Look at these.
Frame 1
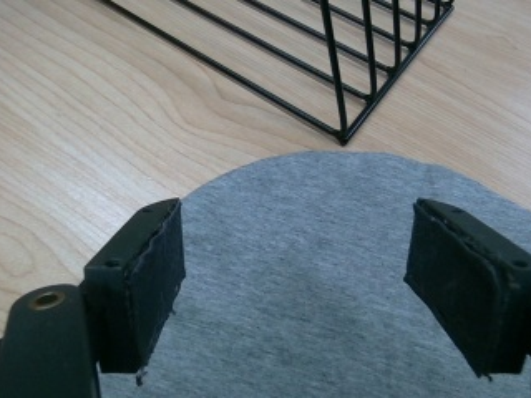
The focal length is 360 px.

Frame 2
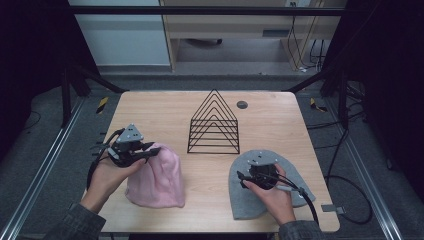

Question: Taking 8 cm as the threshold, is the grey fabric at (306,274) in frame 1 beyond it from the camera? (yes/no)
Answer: Yes.

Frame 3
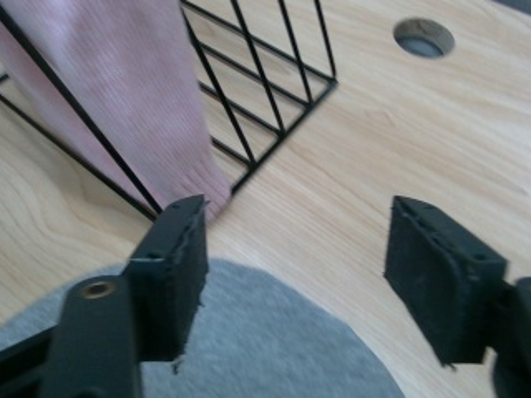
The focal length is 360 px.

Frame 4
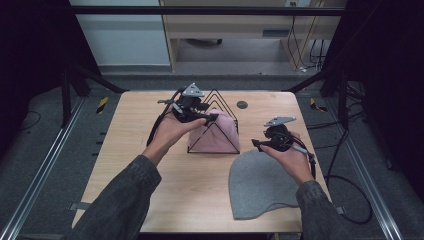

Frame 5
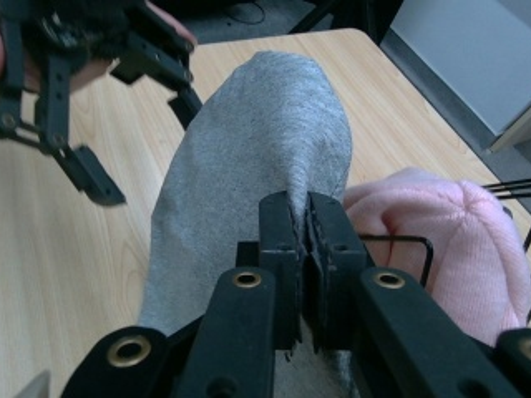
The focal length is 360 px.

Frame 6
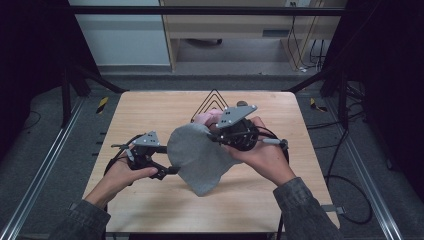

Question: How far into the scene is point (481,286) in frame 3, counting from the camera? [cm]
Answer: 7.0 cm.

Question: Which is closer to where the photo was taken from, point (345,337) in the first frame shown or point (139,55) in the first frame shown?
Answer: Point (345,337) in the first frame shown.

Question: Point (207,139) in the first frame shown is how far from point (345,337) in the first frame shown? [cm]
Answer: 10.7 cm.

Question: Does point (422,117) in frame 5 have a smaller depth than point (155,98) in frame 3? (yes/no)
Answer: No.

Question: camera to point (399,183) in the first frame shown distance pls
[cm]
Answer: 16.6 cm.

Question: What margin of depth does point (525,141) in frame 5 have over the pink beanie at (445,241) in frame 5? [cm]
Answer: 132.1 cm.

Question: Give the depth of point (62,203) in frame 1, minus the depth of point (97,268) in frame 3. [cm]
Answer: -4.1 cm.

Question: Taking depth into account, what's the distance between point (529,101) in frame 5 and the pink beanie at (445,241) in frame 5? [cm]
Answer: 139.8 cm.

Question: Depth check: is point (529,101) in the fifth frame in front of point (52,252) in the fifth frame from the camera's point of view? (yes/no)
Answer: No.

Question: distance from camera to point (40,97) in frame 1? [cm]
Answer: 17.9 cm.

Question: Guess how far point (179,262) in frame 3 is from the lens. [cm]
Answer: 7.4 cm.

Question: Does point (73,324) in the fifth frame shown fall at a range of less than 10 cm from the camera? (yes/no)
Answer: No.

